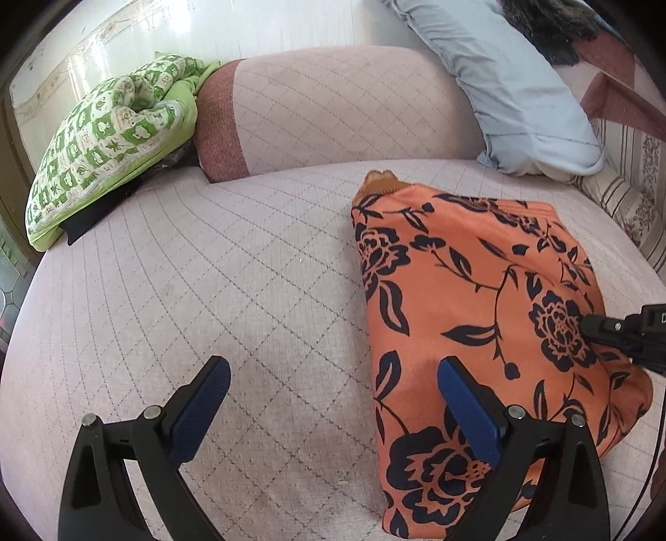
Point to a pink bolster, then give the depth in cm. (325, 112), 33.8 cm
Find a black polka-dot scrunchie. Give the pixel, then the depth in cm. Not in this picture.
Point to a folded orange floral garment. (478, 300)
Give the pixel coordinates of a pale quilted bed. (249, 300)
Where along the depth axis is the spot at (396, 226), counting from the camera? Measure in cm. Digits only. 19.6
